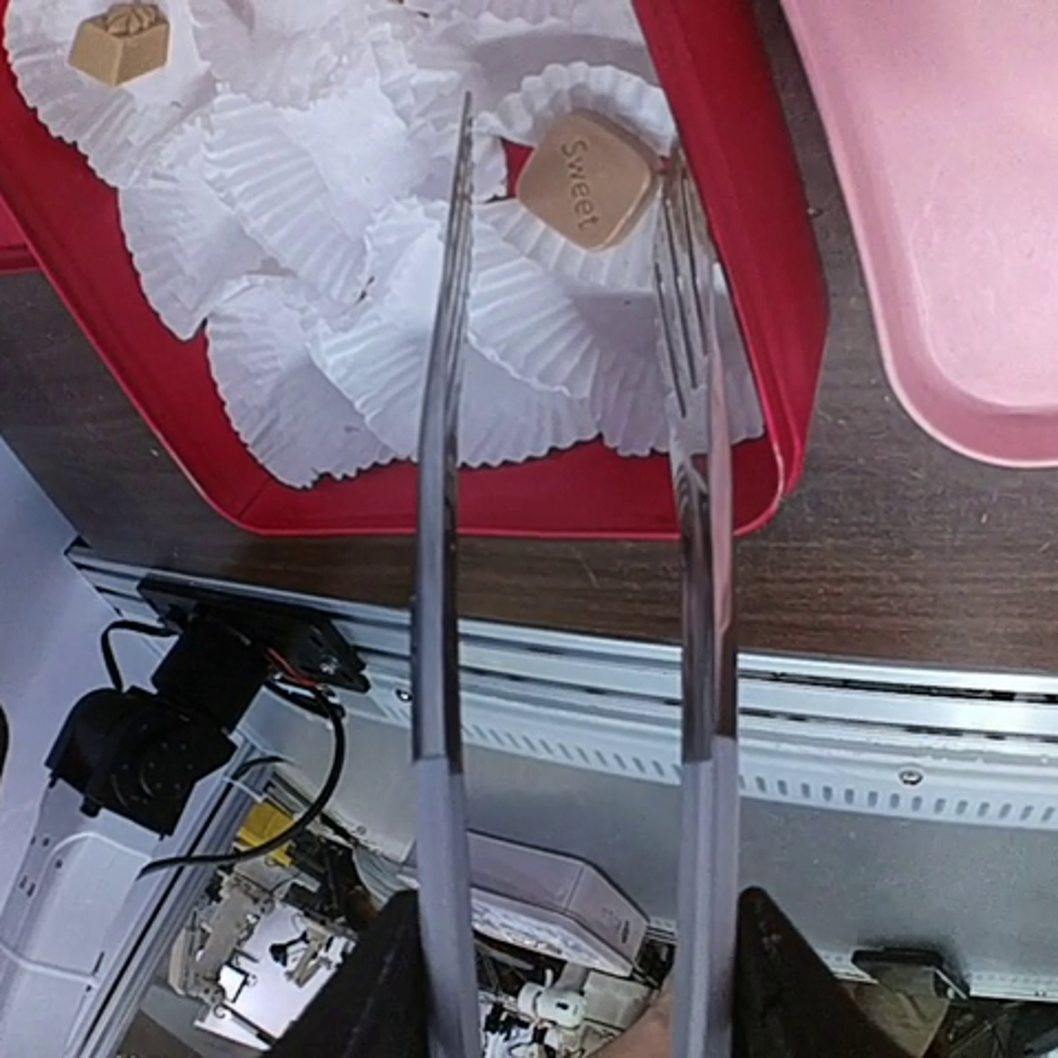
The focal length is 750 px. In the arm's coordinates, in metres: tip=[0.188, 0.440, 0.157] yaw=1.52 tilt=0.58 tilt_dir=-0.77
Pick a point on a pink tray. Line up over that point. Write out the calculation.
Pink tray: pixel (1050, 159)
Going straight down, the gripper lands at: (748, 497)
Error right in the image ≈ 0.046 m
Error up in the image ≈ 0.064 m
Image right, in the arm's axes = (cos(yaw), sin(yaw)) = (cos(1.52), sin(1.52)) = (0.051, 0.999)
Image up, in the arm's axes = (-sin(yaw), cos(yaw)) = (-0.999, 0.051)
Move = error right × image right + error up × image up = 0.046 × (0.051, 0.999) + 0.064 × (-0.999, 0.051) = (-0.062, 0.049) m
Target = tip + move = (0.188, 0.440) + (-0.062, 0.049) = (0.126, 0.489) m
Distance to move = √((-0.062)² + 0.049²) = 0.079 m
Lined up to begin with (within 0.02 m)? 0.079 ≥ 0.02, so no
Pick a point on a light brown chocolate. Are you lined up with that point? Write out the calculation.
Light brown chocolate: pixel (589, 177)
Going straight down, the gripper lands at: (748, 497)
Error right in the image ≈ -0.046 m
Error up in the image ≈ 0.045 m
Image right, in the arm's axes = (cos(yaw), sin(yaw)) = (cos(1.52), sin(1.52)) = (0.051, 0.999)
Image up, in the arm's axes = (-sin(yaw), cos(yaw)) = (-0.999, 0.051)
Move = error right × image right + error up × image up = -0.046 × (0.051, 0.999) + 0.045 × (-0.999, 0.051) = (-0.047, -0.044) m
Target = tip + move = (0.188, 0.440) + (-0.047, -0.044) = (0.141, 0.396) m
Distance to move = √((-0.047)² + (-0.044)²) = 0.064 m
Lined up (within 0.02 m)? 0.064 ≥ 0.02, so no
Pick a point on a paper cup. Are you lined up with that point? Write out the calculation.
Paper cup: pixel (296, 419)
Going straight down, the gripper lands at: (748, 497)
Error right in the image ≈ -0.144 m
Error up in the image ≈ -0.041 m (as if seen from straight overhead; perspective puts the point's pixel above the landing spot)
Image right, in the arm's axes = (cos(yaw), sin(yaw)) = (cos(1.52), sin(1.52)) = (0.051, 0.999)
Image up, in the arm's axes = (-sin(yaw), cos(yaw)) = (-0.999, 0.051)
Move = error right × image right + error up × image up = -0.144 × (0.051, 0.999) + (-0.041) × (-0.999, 0.051) = (0.034, -0.146) m
Target = tip + move = (0.188, 0.440) + (0.034, -0.146) = (0.222, 0.294) m
Distance to move = √(0.034² + (-0.146)²) = 0.150 m
Lined up (within 0.02 m)? 0.150 ≥ 0.02, so no
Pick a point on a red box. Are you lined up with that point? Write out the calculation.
Red box: pixel (585, 490)
Going straight down, the gripper lands at: (748, 497)
Error right in the image ≈ -0.038 m
Error up in the image ≈ -0.022 m
Image right, in the arm's axes = (cos(yaw), sin(yaw)) = (cos(1.52), sin(1.52)) = (0.051, 0.999)
Image up, in the arm's axes = (-sin(yaw), cos(yaw)) = (-0.999, 0.051)
Move = error right × image right + error up × image up = -0.038 × (0.051, 0.999) + (-0.022) × (-0.999, 0.051) = (0.020, -0.039) m
Target = tip + move = (0.188, 0.440) + (0.020, -0.039) = (0.208, 0.401) m
Distance to move = √(0.020² + (-0.039)²) = 0.044 m
Lined up (within 0.02 m)? 0.044 ≥ 0.02, so no
